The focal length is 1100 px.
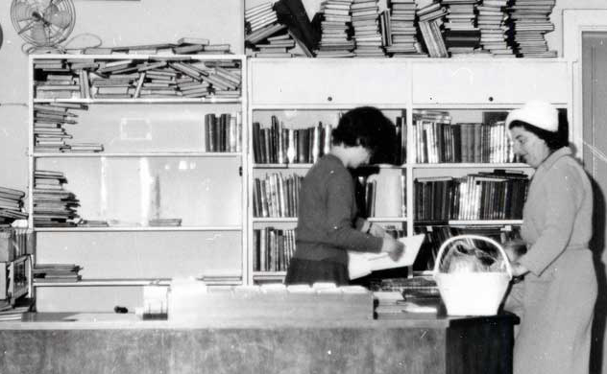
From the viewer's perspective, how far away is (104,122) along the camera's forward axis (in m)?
6.67

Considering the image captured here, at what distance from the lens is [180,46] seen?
630cm

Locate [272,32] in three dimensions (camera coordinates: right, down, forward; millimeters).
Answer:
(-182, -902, 6396)

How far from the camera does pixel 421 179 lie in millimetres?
6507

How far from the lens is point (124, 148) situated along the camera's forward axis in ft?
21.9

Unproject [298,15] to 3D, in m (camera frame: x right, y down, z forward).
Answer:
(-0.03, -0.99, 6.34)

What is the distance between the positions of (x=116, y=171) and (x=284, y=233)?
1139 millimetres

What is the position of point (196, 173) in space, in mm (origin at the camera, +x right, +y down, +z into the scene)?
(-653, -85, 6692)

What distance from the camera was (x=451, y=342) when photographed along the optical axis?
13.5ft

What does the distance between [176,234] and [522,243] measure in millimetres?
2174

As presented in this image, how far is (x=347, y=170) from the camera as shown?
495 cm

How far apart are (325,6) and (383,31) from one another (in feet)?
1.23

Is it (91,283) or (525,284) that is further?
(91,283)

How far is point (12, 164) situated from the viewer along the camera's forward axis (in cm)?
650

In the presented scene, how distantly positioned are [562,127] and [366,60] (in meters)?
1.83

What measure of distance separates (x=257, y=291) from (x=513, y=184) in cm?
276

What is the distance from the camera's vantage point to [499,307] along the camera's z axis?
4.48 metres

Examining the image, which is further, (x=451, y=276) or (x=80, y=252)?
(x=80, y=252)

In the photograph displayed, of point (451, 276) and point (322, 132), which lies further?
point (322, 132)

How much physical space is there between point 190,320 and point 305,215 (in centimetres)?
106

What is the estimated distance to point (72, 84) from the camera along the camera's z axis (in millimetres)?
6265
